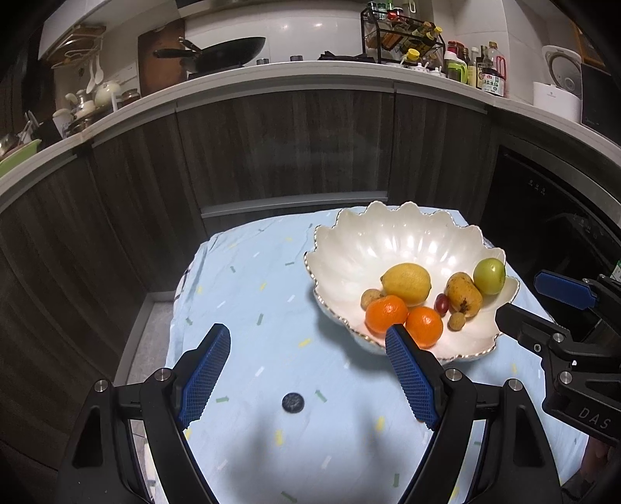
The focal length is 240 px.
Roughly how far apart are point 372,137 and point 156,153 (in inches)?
23.94

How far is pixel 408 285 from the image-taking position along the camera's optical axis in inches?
10.00

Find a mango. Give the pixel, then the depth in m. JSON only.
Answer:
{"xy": [463, 292], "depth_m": 0.249}

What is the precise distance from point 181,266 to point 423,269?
0.81 m

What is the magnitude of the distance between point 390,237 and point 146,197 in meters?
0.70

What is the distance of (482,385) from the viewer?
2.42 inches

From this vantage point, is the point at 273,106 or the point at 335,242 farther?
the point at 273,106

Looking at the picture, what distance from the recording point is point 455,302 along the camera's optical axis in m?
0.25

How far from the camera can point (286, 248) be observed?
0.39 metres

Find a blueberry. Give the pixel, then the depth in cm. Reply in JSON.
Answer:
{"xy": [292, 402], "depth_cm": 19.6}

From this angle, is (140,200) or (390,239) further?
(140,200)

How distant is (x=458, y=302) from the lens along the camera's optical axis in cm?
24.8

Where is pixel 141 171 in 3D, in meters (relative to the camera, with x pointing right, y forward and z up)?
(-0.496, 0.550, 0.276)

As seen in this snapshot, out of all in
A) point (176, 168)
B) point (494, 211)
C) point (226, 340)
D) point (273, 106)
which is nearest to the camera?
point (226, 340)

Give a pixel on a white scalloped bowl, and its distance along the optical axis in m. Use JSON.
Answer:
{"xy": [388, 240], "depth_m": 0.368}

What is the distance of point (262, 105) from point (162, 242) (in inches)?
21.86

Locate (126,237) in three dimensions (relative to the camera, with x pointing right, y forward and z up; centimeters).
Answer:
(-65.9, 68.2, 9.6)

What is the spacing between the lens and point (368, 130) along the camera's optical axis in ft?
1.82

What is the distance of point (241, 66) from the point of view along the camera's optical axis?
564 mm

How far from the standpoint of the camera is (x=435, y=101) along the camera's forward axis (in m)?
0.49
